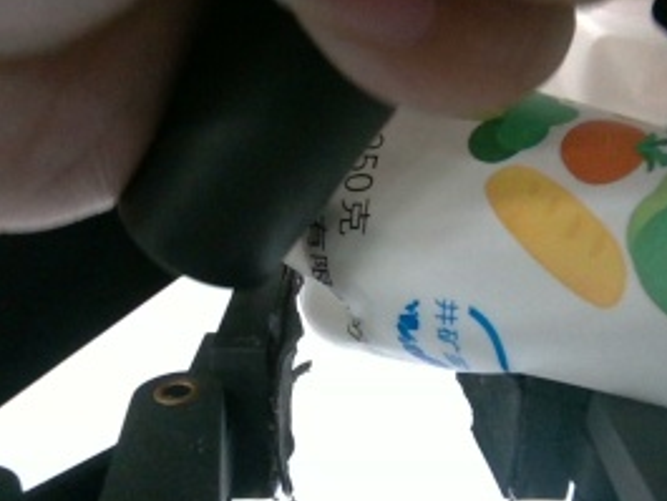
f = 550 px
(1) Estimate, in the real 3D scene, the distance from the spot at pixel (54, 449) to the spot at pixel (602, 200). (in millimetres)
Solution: It comes to 358mm.
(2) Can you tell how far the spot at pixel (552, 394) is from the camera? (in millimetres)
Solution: Approximately 77mm.
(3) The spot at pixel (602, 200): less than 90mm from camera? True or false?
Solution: True.
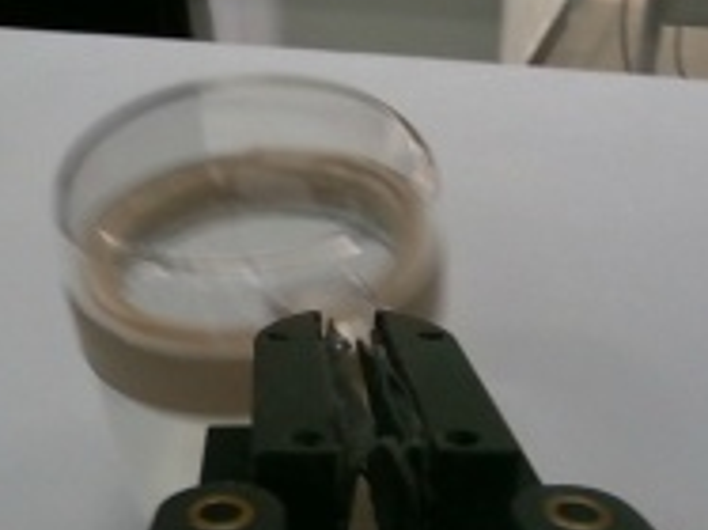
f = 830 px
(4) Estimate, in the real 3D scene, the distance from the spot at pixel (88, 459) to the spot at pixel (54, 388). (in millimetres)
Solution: It comes to 41mm.
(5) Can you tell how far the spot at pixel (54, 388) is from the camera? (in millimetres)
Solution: Approximately 277mm.
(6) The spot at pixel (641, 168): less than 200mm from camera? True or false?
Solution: False.
